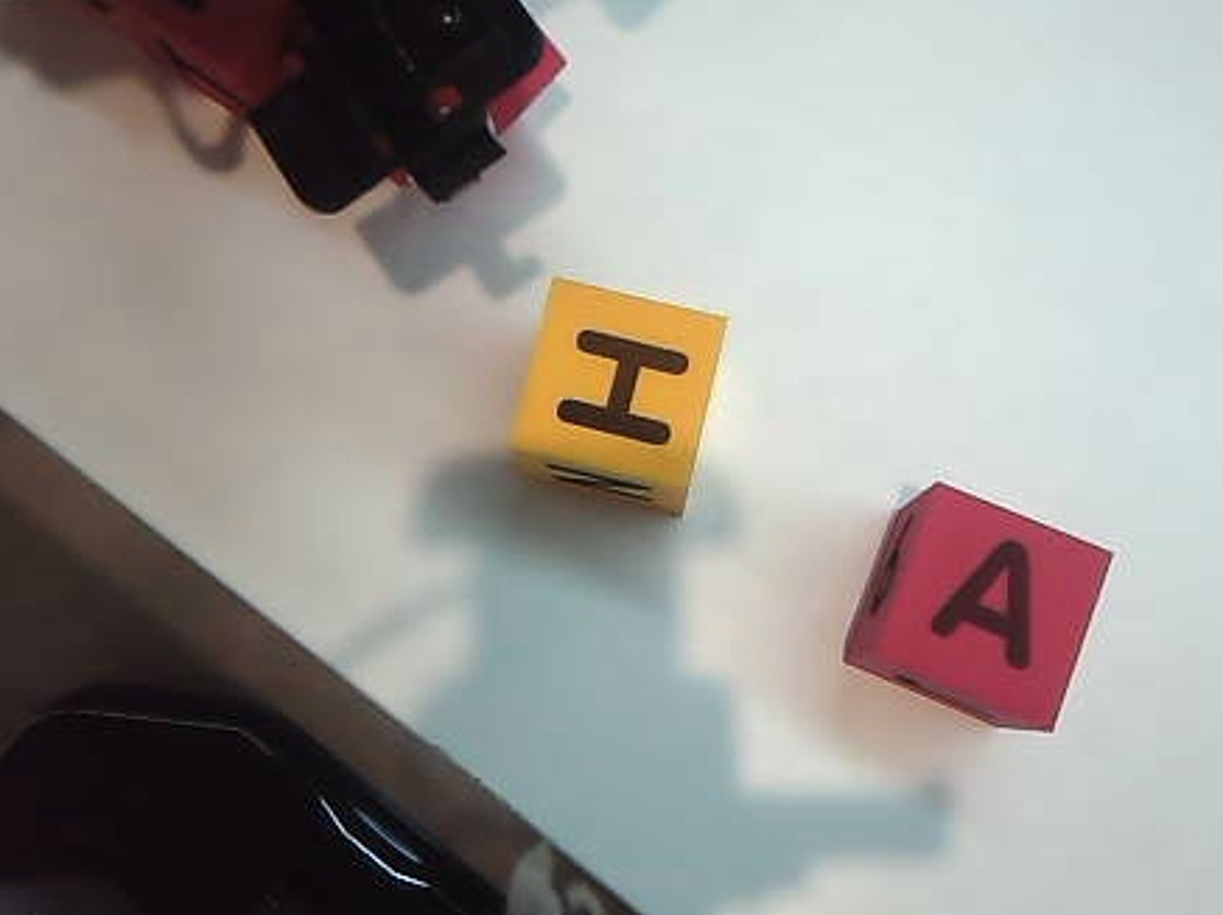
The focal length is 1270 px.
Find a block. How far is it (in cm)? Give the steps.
Pixel: (983, 594)
Endpoints: (942, 699), (1017, 512)
Span in the image = sqrt((1017 - 942)^2 + (699 - 512)^2) = 201 px
Real span: about 5.3 cm
Distance from the camera = focal length * real span / span in the image = 1270 * 5.3 / 201 = 33.5 cm
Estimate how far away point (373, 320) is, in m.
0.397
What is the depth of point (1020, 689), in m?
0.331
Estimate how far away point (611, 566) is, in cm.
38.5
